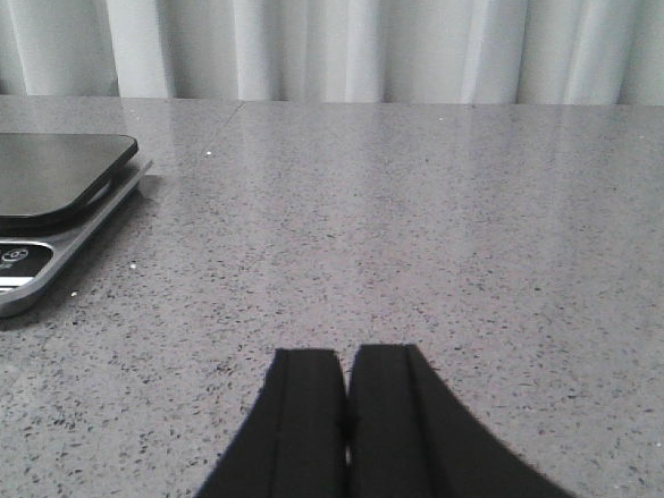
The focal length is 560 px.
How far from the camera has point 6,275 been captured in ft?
0.896

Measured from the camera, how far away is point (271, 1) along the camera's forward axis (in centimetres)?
65.0

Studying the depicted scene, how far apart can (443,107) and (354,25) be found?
0.141 m

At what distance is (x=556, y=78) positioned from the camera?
674 mm

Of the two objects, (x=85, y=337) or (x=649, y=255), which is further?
(x=649, y=255)

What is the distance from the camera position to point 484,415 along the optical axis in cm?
22.2

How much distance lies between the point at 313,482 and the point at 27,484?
0.164 meters

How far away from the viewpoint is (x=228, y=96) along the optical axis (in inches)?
27.98

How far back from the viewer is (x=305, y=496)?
0.071 metres

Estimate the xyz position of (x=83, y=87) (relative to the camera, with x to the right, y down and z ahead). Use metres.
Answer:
(-0.319, -0.207, 0.721)

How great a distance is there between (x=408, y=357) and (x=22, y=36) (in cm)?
73.5

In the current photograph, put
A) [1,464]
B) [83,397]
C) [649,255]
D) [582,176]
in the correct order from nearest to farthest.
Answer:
[1,464] → [83,397] → [649,255] → [582,176]

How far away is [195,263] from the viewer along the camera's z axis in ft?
1.071

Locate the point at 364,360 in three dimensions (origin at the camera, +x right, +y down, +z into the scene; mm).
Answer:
(6, 21, 105)

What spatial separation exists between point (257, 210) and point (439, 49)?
39.9cm

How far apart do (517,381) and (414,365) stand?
15.7 cm

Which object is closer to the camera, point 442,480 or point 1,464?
point 442,480

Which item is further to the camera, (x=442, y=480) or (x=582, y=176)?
(x=582, y=176)

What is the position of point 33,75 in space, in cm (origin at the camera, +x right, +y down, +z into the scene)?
(-36.8, -21.4, 69.2)

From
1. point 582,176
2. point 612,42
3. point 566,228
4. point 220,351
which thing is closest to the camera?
point 220,351

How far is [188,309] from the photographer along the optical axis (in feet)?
0.936

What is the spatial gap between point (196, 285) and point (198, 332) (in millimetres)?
44

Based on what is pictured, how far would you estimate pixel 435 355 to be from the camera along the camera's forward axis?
0.254 meters
